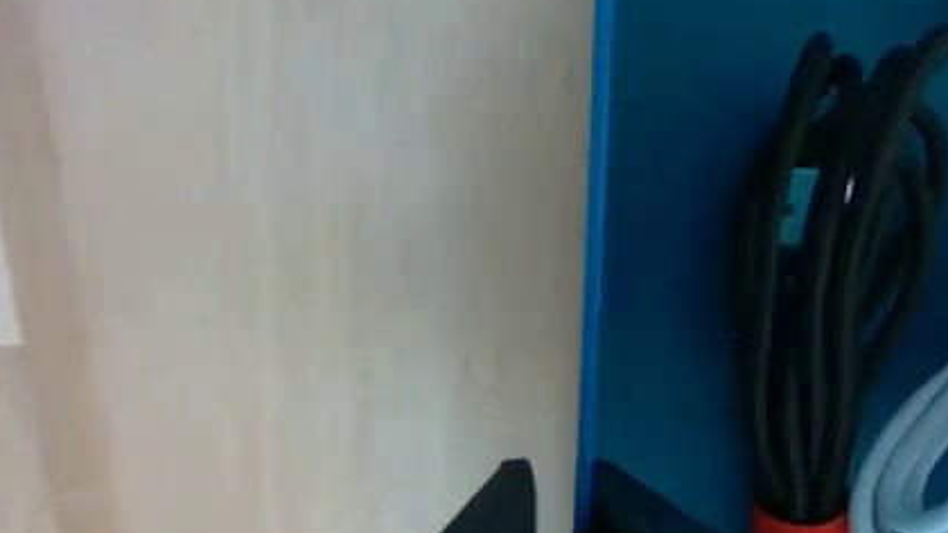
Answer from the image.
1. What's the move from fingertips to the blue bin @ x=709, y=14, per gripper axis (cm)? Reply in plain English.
The move is 2.9 centimetres right, 6.8 centimetres up and 5.2 centimetres forward.
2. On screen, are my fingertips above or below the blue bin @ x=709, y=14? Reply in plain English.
In the photo, the fingertips are below the blue bin @ x=709, y=14.
